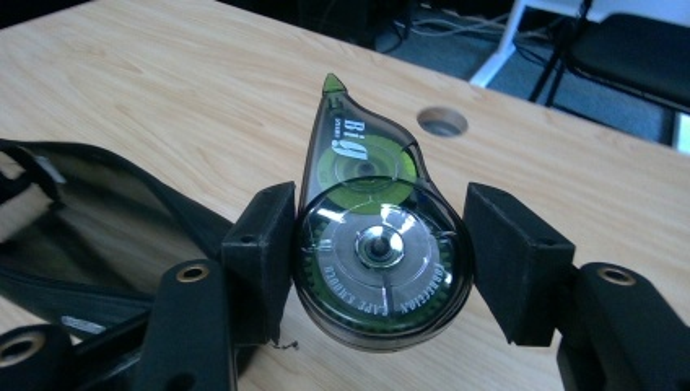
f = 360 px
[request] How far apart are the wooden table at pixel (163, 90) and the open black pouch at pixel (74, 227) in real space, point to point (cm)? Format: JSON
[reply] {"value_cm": 18.2}
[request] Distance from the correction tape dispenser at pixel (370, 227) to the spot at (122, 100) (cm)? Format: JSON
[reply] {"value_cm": 37.7}
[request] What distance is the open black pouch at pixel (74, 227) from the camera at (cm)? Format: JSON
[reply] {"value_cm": 25.2}
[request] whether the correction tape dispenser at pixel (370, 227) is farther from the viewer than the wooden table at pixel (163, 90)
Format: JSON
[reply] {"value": false}
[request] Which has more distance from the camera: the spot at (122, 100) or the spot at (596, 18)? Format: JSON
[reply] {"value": "spot at (596, 18)"}
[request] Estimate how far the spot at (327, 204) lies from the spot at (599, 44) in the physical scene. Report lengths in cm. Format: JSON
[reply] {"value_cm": 106.1}
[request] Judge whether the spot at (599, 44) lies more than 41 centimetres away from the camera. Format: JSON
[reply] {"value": true}
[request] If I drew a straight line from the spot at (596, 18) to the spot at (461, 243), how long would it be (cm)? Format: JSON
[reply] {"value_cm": 187.3}
